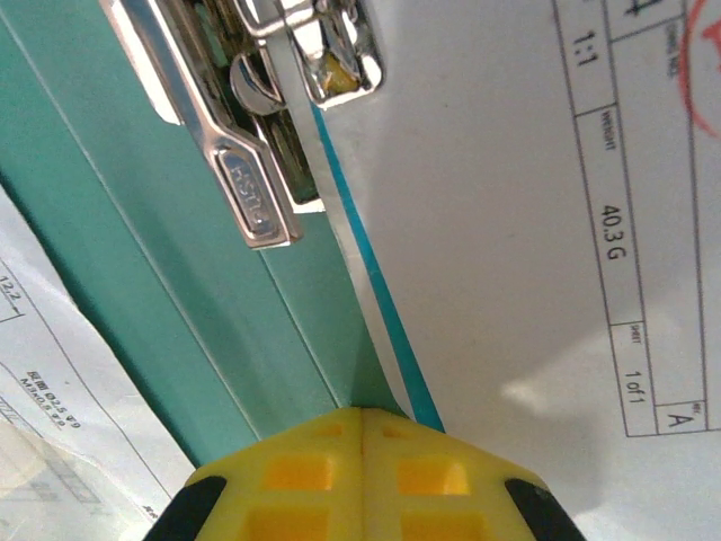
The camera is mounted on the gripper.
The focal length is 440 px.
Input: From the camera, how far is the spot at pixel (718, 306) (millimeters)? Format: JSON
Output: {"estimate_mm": 61}
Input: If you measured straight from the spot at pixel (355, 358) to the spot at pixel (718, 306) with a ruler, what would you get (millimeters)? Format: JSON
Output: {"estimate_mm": 56}
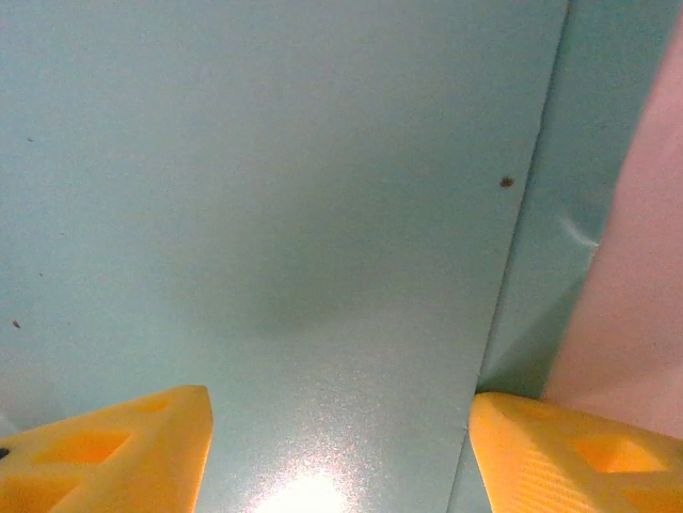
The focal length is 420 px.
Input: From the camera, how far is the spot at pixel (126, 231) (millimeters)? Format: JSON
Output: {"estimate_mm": 105}
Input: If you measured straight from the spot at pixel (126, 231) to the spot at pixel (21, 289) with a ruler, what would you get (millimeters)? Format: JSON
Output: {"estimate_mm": 68}
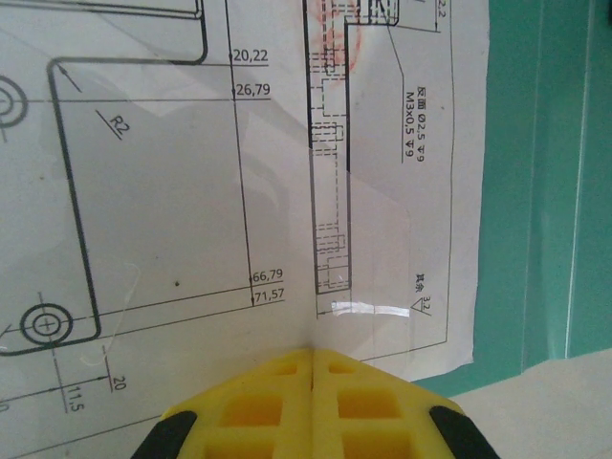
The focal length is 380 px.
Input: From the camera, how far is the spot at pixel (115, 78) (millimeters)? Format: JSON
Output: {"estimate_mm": 70}
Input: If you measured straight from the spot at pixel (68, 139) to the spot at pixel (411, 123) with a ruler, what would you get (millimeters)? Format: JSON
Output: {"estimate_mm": 75}
